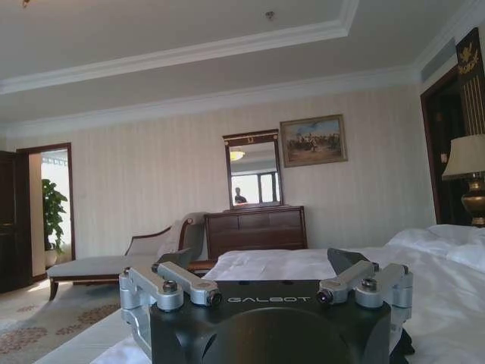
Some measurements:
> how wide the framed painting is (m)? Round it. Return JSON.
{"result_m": 0.8}
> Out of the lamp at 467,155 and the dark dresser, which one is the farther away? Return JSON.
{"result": "dark dresser"}
